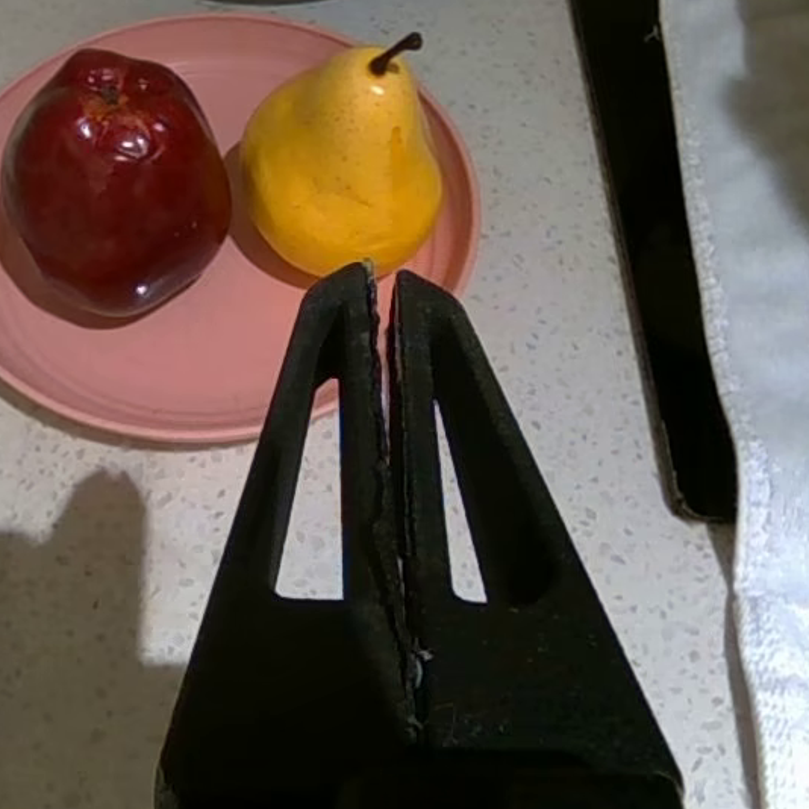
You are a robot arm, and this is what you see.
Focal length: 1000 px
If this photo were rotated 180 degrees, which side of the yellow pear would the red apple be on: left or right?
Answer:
right
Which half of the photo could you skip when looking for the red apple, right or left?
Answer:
right
